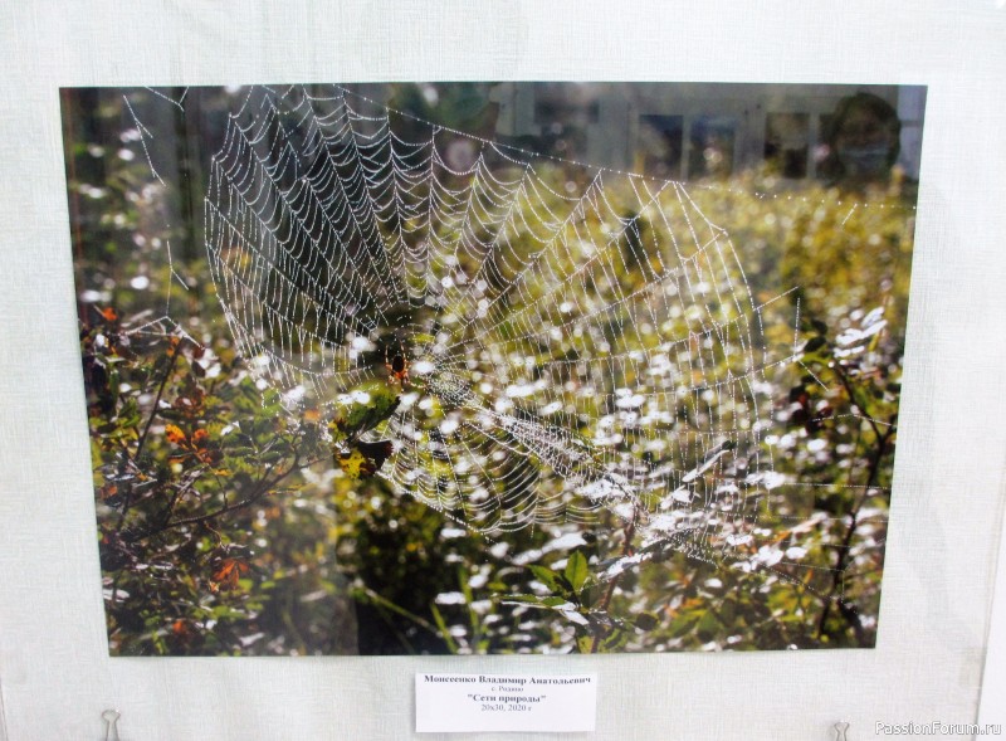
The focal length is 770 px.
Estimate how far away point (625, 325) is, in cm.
28.4
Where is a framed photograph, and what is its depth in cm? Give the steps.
Pixel: (489, 365)
Opposite edges: (87, 365), (898, 359)
Span in the image = √((898 - 87)² + (365 - 359)²) = 811 px
True span ≈ 30.1 cm
Depth = focal length × true span / span in the image = 770 × 30.1 / 811 = 28.6 cm
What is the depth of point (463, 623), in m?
0.30
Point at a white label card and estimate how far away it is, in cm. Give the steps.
Pixel: (506, 702)
Opposite edges: (416, 703), (596, 702)
Span in the image = √((596 - 416)² + (703 - 702)²) = 180 px
True span ≈ 7.1 cm
Depth = focal length × true span / span in the image = 770 × 7.1 / 180 = 30.4 cm
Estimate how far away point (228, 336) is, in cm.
28.3
